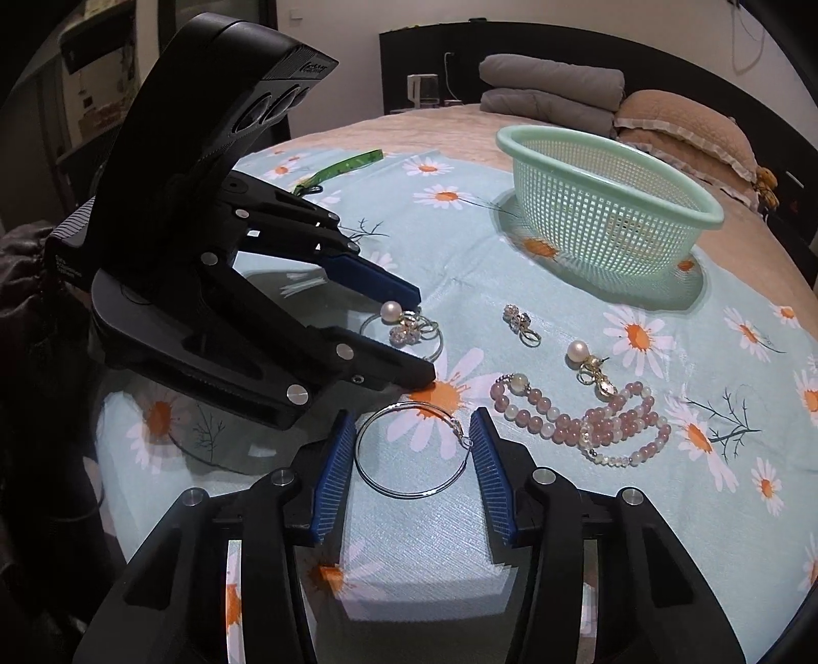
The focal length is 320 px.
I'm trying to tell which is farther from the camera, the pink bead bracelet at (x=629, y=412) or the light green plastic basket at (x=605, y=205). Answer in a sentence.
Of the pair the pink bead bracelet at (x=629, y=412) and the light green plastic basket at (x=605, y=205), the one farther out is the light green plastic basket.
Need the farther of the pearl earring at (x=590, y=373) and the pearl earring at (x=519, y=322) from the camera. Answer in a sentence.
Between the pearl earring at (x=590, y=373) and the pearl earring at (x=519, y=322), the one lying at greater depth is the pearl earring at (x=519, y=322).
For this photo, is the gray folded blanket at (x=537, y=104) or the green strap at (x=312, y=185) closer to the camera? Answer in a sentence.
Between the green strap at (x=312, y=185) and the gray folded blanket at (x=537, y=104), the nearer to the camera turns out to be the green strap.
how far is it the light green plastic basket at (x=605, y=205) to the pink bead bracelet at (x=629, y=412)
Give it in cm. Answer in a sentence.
As the crow flies, the light green plastic basket at (x=605, y=205) to the pink bead bracelet at (x=629, y=412) is 12 centimeters.
